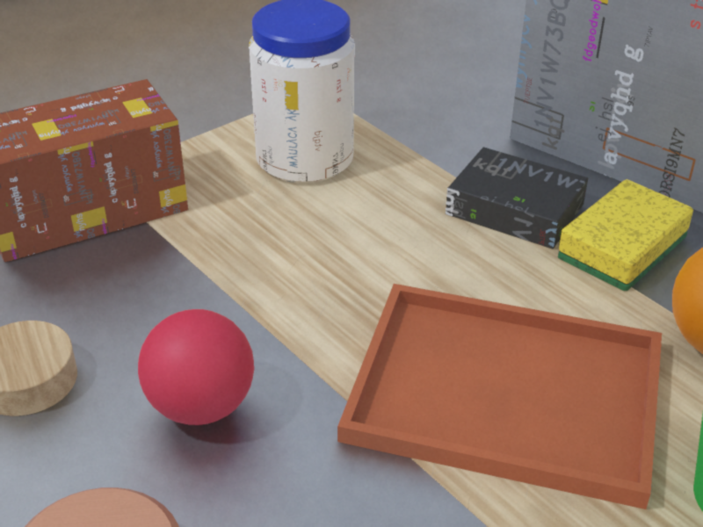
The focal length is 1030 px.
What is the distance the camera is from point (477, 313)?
0.68m

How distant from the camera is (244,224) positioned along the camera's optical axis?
761 mm

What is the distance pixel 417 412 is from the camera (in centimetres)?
61.2

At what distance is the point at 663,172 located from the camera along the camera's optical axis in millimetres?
779

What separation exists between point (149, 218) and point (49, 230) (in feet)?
0.24

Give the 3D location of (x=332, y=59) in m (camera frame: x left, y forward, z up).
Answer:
(0.014, 0.740, 0.147)

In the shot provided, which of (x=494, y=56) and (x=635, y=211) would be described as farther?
(x=494, y=56)

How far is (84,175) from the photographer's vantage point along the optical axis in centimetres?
71.4

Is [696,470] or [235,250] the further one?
[235,250]

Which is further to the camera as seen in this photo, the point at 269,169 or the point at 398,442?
the point at 269,169

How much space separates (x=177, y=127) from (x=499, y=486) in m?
0.34

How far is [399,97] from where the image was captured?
907mm

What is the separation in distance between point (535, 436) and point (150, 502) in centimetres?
22.3

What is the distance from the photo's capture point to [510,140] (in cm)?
85.4

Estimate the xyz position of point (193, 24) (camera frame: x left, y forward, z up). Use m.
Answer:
(0.156, 1.018, 0.236)

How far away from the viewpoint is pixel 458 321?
675mm

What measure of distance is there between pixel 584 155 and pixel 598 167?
0.047 ft
